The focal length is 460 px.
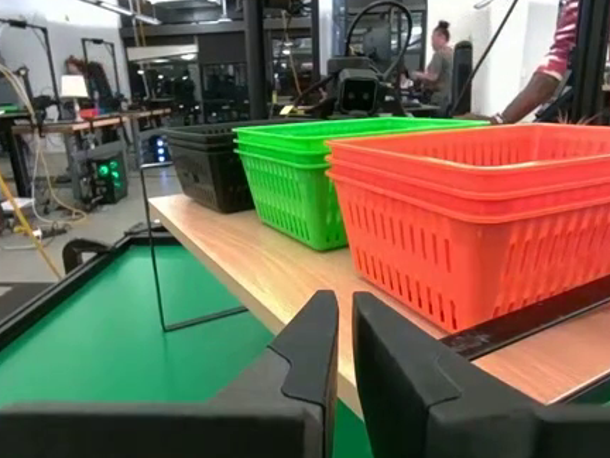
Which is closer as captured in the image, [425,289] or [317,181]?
[425,289]

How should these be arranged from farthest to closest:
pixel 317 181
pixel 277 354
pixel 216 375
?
pixel 216 375, pixel 317 181, pixel 277 354

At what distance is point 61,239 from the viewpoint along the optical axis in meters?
3.521

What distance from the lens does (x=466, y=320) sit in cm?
17.2

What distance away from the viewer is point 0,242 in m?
3.446

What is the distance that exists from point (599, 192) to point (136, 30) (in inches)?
206.57

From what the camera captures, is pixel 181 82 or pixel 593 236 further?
pixel 181 82

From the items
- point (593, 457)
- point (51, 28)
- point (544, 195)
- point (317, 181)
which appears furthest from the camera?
point (51, 28)

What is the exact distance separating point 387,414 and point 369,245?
153 millimetres

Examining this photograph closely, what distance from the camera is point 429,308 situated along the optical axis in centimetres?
19.1

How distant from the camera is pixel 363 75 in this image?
0.576 metres

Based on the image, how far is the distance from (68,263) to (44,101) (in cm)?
407.9

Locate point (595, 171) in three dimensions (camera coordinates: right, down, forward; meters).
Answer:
(0.105, -0.021, 0.167)

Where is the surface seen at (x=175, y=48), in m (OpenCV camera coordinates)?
(-1.372, -1.907, 4.847)

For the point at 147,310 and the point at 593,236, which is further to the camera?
the point at 147,310

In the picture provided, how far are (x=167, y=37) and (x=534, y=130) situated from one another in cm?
517.8

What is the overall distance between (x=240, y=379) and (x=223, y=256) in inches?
8.51

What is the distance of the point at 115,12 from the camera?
4.501 m

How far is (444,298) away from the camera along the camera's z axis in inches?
7.12

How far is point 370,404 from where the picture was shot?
85 mm

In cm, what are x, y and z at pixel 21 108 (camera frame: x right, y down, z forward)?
(-238.7, -101.7, 380.5)

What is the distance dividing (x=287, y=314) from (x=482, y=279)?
8.3 cm

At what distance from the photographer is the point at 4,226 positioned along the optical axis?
12.082 feet
